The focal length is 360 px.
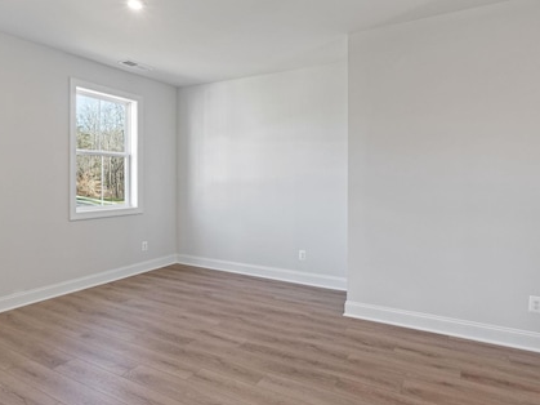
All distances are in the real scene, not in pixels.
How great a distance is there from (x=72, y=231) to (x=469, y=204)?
4.00 m

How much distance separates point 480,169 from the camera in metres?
2.80

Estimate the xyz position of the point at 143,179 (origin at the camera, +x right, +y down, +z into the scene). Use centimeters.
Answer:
(-173, -31, 493)

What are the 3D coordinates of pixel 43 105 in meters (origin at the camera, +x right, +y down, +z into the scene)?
(-2.36, -1.01, 3.73)

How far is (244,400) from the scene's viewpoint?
2082mm

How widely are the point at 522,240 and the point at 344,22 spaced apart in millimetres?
2235

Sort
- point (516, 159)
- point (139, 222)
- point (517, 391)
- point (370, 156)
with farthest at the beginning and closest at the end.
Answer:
point (139, 222) > point (370, 156) > point (516, 159) > point (517, 391)

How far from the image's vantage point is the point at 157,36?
3412 mm

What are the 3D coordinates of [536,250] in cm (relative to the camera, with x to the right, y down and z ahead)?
(195, 35, 264)

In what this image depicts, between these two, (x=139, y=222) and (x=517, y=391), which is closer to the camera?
(x=517, y=391)

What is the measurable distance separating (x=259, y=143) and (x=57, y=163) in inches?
92.4

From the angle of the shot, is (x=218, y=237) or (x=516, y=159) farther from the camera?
(x=218, y=237)

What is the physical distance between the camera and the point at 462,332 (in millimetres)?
2895

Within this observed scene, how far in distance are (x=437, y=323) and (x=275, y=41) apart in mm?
2953

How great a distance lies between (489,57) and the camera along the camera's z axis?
2732mm

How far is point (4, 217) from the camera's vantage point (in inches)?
136

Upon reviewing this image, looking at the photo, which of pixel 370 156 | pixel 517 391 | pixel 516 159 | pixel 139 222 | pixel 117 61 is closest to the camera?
pixel 517 391

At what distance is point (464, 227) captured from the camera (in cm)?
287

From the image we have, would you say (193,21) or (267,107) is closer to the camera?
(193,21)

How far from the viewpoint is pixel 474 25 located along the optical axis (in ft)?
9.07

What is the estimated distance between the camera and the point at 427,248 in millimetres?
3011

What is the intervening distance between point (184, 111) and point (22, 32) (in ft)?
7.47

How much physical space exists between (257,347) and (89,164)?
309cm
